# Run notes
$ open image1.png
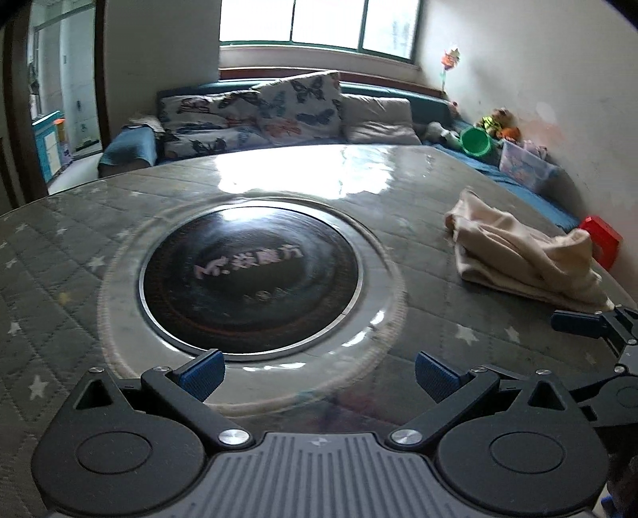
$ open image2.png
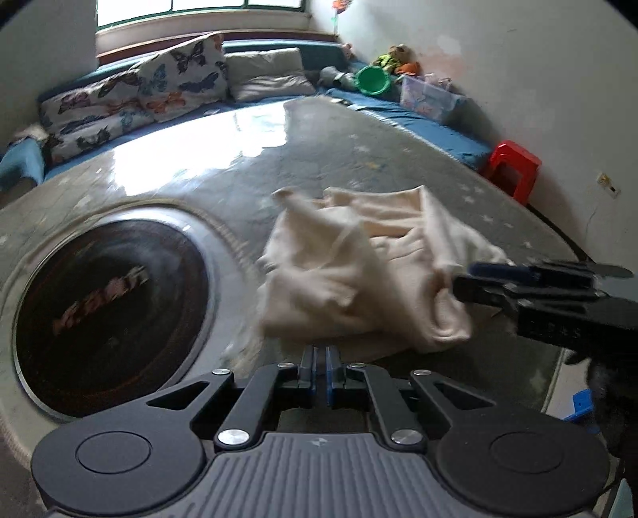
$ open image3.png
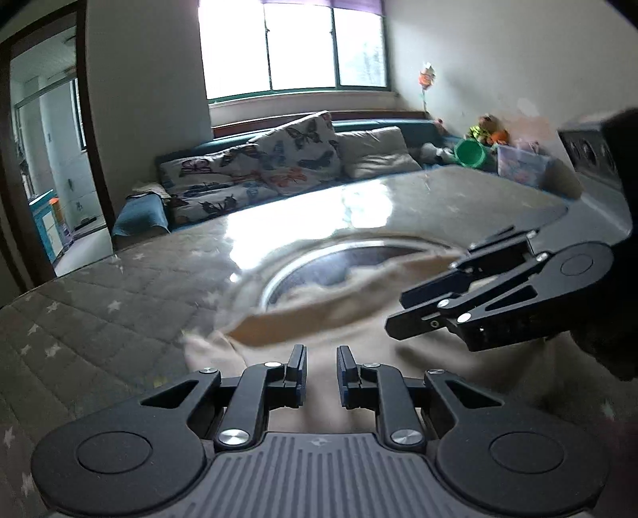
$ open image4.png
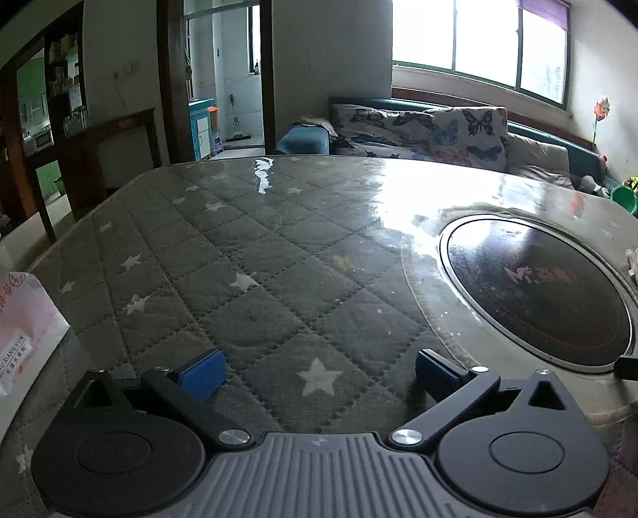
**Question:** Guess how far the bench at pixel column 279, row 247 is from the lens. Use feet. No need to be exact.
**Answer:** 1

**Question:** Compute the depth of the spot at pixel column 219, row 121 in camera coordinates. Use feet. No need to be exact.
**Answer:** 12

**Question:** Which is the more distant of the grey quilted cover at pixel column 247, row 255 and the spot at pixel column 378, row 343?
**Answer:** grey quilted cover at pixel column 247, row 255

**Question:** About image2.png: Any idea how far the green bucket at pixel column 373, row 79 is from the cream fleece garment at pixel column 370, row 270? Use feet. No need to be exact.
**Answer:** 7

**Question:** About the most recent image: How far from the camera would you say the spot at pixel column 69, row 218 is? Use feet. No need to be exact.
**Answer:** 7

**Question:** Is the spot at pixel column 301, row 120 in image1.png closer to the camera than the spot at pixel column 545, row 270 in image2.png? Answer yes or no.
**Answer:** No.

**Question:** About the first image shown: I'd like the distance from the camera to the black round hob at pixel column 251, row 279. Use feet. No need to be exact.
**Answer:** 1

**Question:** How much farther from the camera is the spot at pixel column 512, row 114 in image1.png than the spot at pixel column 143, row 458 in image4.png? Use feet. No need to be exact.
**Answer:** 6

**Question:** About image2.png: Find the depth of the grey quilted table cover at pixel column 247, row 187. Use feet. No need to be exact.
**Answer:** 1

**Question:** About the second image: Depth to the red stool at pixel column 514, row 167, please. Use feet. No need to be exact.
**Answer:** 5

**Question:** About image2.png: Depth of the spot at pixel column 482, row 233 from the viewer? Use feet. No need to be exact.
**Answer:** 1

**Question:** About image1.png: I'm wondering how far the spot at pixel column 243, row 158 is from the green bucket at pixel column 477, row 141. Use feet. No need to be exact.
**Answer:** 7

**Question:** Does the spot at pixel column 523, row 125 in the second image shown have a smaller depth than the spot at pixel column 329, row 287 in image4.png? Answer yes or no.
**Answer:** No.

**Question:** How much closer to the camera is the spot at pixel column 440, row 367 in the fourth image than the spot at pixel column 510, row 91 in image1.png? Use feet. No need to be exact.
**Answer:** 5

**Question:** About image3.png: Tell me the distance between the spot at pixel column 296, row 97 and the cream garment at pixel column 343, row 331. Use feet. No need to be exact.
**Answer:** 9

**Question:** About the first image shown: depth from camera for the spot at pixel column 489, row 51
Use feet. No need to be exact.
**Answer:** 5

